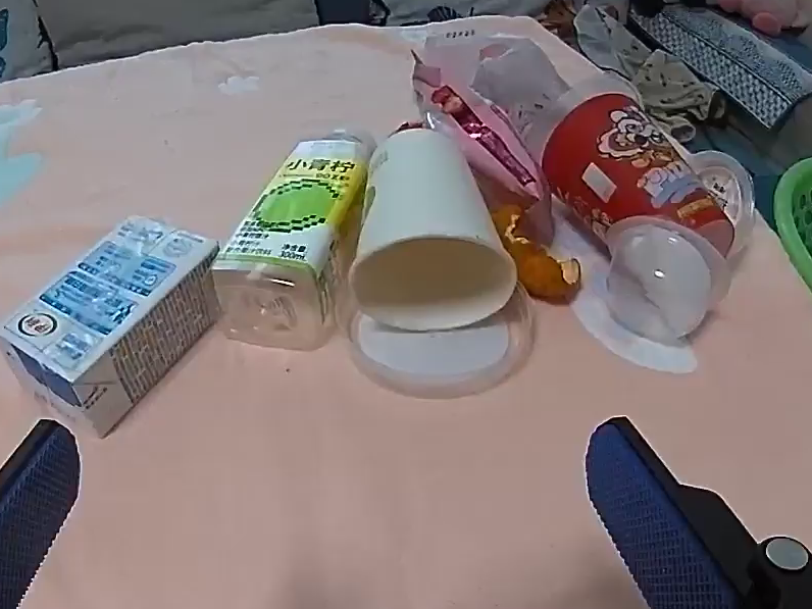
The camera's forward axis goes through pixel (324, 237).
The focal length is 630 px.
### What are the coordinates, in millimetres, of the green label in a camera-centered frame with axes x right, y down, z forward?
(-16, -7, 305)

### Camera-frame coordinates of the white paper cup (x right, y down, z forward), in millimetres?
(44, -4, 257)

